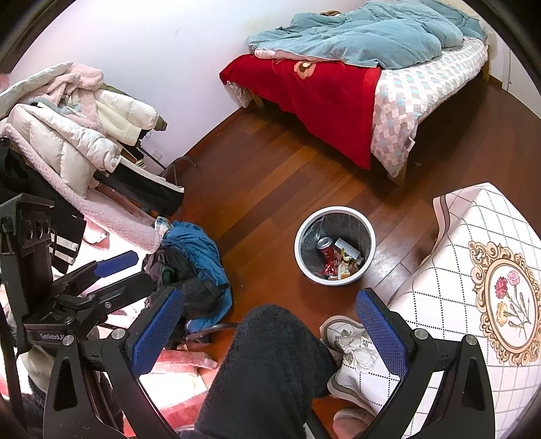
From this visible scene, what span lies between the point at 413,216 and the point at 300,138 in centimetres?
82.7

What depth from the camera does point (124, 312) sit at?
0.621 metres

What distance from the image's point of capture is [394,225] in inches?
30.62

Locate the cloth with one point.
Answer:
(467,257)

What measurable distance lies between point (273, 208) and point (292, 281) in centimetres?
40.3

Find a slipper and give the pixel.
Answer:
[352, 420]

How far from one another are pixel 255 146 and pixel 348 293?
1125 millimetres

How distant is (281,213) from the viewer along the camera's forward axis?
3.451ft

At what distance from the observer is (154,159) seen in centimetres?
142.7

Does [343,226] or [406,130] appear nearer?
[406,130]

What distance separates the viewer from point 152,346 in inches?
2.91

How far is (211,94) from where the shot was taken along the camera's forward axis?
143.4cm

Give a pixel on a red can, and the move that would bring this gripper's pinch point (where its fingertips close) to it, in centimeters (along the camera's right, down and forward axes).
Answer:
[326,248], offset (19.5, 2.9, 56.6)

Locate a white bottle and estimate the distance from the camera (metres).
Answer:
[347, 247], 0.743 metres

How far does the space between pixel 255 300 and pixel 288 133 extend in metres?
1.060

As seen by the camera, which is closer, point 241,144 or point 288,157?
point 288,157

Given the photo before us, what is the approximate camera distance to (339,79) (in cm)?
61.6

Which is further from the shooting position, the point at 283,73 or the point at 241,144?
the point at 241,144

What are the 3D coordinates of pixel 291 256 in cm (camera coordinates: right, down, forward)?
(9.8, 12.2, 93.1)

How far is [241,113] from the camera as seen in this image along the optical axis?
1675 millimetres

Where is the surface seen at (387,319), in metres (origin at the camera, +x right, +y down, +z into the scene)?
(0.053, 0.041, 0.078)
